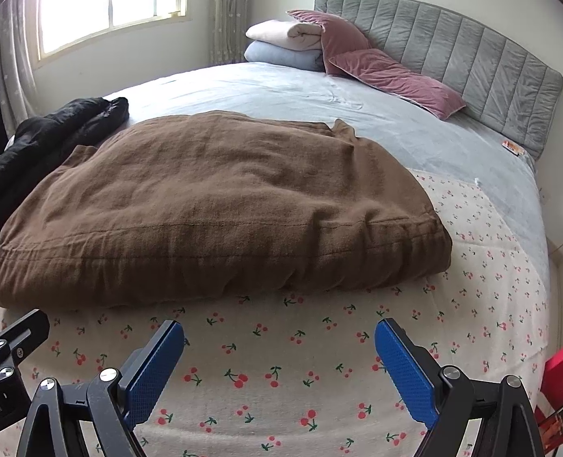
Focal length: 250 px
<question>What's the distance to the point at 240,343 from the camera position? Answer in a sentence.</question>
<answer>The point at 240,343 appears at a camera distance of 19.2 centimetres.</answer>
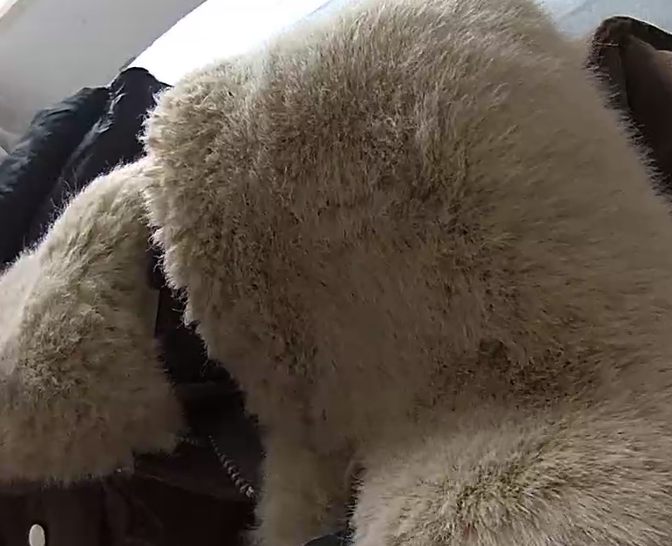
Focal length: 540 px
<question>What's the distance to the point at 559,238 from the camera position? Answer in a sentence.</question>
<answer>The point at 559,238 appears at a camera distance of 7.8 centimetres.</answer>
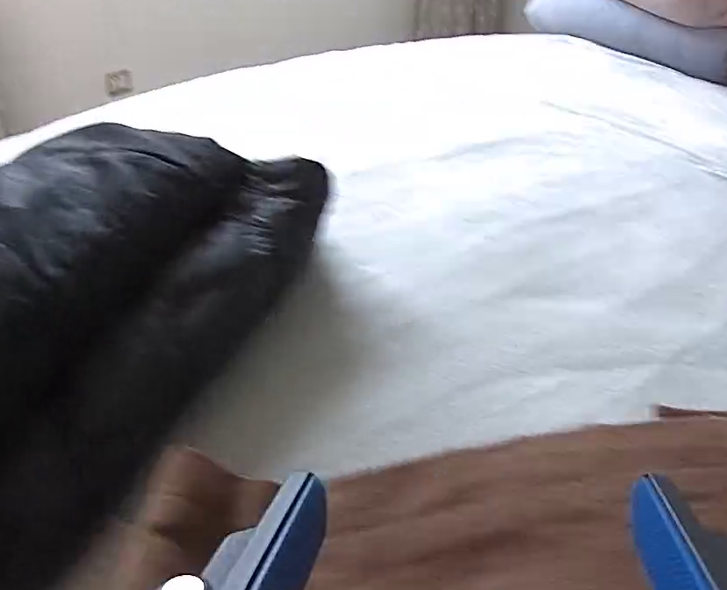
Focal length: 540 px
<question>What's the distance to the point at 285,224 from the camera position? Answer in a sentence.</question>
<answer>The point at 285,224 appears at a camera distance of 32.3 centimetres.</answer>
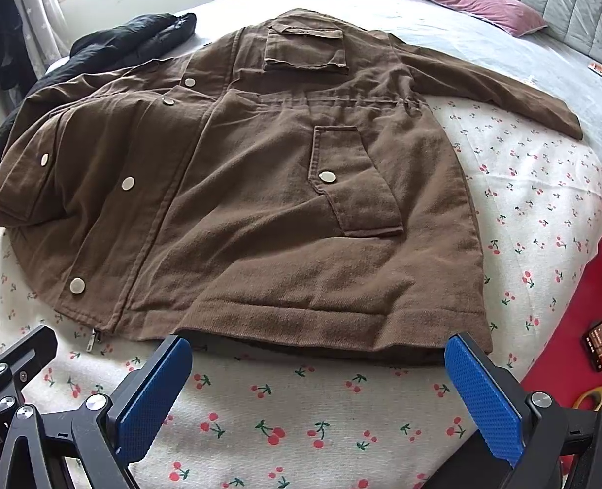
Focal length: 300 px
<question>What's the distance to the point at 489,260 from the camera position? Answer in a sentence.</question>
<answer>The point at 489,260 appears at a camera distance of 23.9 centimetres.</answer>
